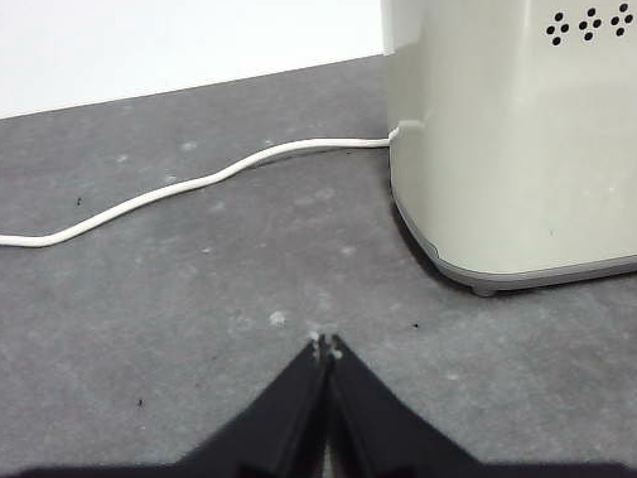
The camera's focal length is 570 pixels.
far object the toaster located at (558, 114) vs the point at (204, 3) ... point at (204, 3)
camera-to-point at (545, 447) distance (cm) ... 23.8
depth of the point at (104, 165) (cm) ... 55.8
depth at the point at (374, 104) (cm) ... 60.9
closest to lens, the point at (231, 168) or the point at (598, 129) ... point at (598, 129)
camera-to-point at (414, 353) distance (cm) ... 29.3
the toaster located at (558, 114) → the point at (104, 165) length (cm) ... 44.0
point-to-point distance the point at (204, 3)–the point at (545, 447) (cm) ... 64.2
